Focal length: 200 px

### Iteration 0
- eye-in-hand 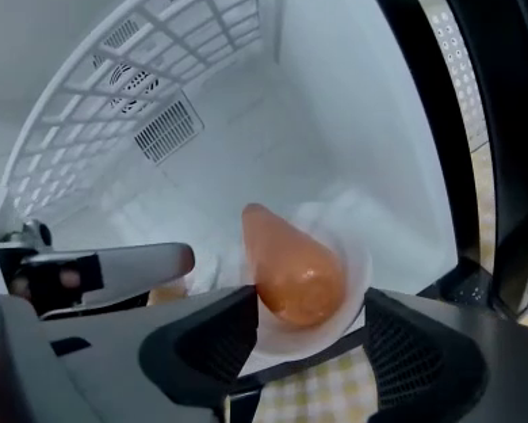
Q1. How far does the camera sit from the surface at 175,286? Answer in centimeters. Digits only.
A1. 23

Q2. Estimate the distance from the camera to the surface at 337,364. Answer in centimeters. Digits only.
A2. 14

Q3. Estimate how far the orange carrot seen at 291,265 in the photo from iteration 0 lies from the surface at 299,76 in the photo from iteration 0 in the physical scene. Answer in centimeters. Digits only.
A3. 15


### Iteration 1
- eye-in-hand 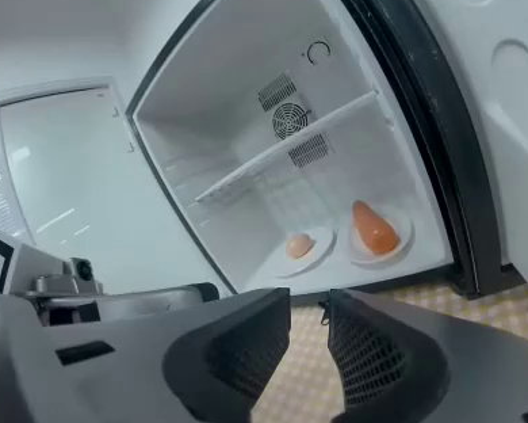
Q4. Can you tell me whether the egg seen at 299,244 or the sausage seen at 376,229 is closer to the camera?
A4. sausage

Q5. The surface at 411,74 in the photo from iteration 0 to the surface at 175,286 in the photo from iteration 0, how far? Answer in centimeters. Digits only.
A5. 27

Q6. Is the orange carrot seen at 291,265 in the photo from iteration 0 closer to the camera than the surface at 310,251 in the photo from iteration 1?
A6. Yes

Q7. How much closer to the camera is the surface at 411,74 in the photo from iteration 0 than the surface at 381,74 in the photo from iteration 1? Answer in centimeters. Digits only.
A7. 9

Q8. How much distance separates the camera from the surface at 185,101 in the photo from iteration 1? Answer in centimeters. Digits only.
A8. 37

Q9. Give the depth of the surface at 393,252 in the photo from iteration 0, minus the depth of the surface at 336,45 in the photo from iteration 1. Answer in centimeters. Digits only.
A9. -17

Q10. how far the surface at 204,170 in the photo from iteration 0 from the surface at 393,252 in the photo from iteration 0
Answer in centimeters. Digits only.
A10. 25

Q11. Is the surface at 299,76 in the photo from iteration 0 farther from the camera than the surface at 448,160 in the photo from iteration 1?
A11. Yes

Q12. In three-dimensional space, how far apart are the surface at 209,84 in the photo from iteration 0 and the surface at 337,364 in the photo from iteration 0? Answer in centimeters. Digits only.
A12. 33

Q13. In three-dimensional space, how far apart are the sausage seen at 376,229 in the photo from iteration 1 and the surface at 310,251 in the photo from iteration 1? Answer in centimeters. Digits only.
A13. 16

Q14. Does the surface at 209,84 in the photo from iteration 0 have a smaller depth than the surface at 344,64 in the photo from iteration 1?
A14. Yes

